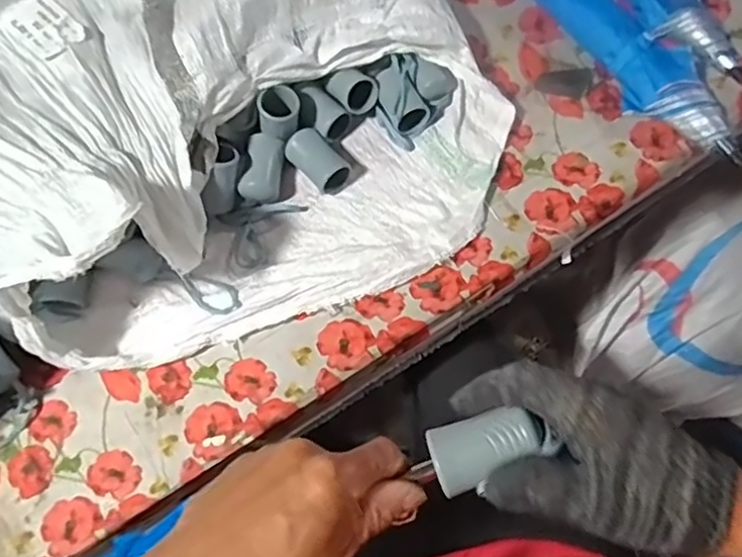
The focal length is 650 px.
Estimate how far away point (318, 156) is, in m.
0.604
